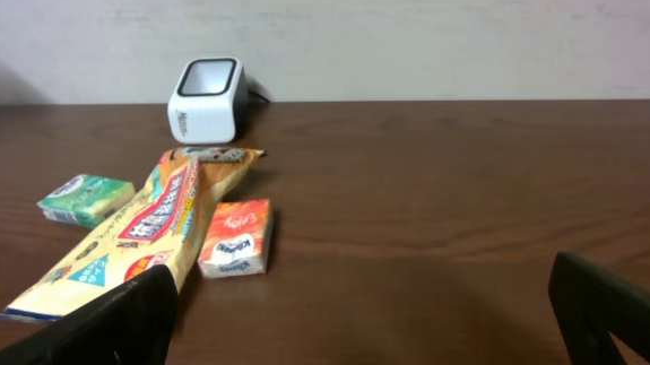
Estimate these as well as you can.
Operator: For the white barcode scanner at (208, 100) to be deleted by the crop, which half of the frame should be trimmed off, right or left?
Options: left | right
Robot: left
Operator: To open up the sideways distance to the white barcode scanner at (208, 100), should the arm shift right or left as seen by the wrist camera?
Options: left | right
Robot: right
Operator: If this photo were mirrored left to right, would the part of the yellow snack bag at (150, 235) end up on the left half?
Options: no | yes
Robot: no
